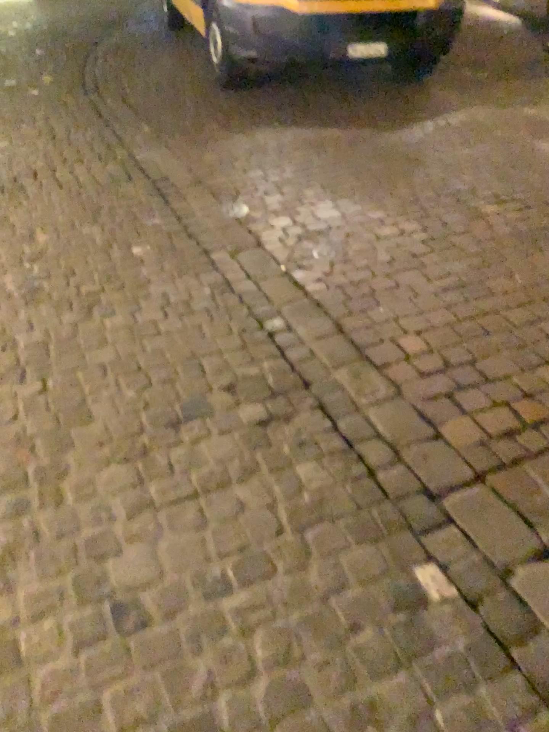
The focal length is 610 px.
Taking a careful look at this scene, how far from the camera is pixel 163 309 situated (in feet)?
7.93

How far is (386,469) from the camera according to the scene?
170cm

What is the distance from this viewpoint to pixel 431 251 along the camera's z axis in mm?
2766

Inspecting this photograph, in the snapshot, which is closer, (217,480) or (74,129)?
(217,480)

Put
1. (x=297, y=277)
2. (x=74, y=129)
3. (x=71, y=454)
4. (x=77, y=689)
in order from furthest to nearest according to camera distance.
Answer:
(x=74, y=129) → (x=297, y=277) → (x=71, y=454) → (x=77, y=689)

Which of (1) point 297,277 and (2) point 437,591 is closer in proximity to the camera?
(2) point 437,591

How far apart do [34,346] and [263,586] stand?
1288 millimetres

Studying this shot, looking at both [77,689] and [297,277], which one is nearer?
[77,689]

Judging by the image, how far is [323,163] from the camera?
383 centimetres

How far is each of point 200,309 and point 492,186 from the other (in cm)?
196

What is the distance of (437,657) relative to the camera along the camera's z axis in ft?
4.12

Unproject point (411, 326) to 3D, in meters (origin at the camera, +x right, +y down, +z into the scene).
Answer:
(0.51, -0.12, 2.28)

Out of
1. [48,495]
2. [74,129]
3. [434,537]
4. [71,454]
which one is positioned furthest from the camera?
[74,129]

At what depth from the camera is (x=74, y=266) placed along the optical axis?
2.74 metres

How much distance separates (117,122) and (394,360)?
363cm

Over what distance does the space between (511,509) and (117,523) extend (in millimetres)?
1003

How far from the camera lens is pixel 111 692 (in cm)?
119

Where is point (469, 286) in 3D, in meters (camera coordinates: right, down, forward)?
(0.80, -0.29, 2.50)

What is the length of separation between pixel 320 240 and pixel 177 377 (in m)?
1.20

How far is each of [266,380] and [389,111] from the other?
357 centimetres

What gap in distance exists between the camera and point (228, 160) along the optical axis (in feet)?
12.9

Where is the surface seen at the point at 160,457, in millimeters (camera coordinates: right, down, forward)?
(-319, 281, 1730)

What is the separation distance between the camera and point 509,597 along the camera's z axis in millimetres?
1370
